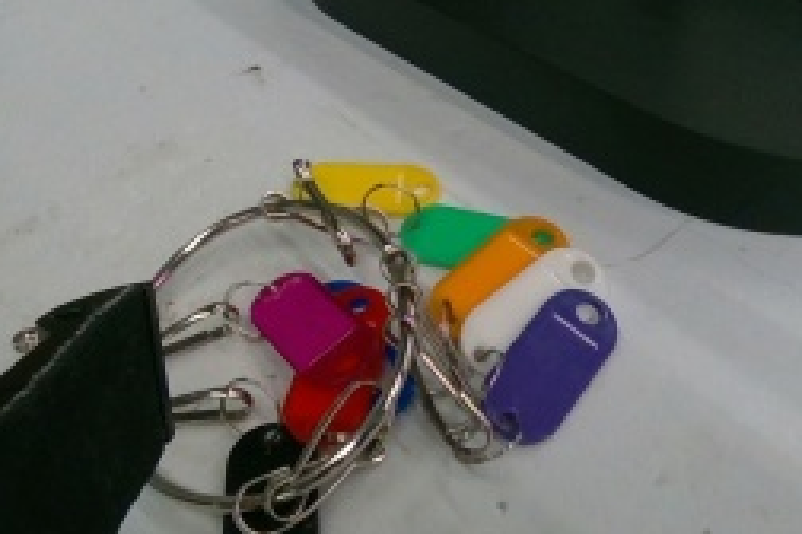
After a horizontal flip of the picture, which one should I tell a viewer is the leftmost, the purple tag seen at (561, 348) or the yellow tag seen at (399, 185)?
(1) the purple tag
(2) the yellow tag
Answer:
1
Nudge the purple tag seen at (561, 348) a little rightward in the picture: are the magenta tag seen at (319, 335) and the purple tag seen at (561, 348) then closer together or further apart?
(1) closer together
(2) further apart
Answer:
2
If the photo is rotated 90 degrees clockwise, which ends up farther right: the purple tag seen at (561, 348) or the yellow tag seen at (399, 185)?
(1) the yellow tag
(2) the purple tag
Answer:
1
